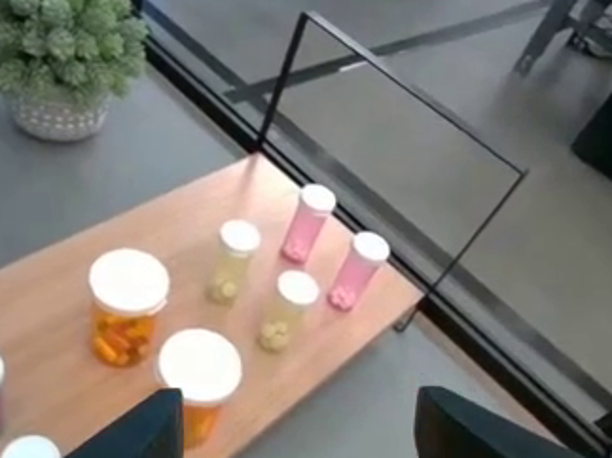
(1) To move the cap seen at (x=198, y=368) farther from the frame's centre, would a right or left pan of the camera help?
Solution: right
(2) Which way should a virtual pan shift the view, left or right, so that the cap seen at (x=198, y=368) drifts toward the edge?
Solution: right
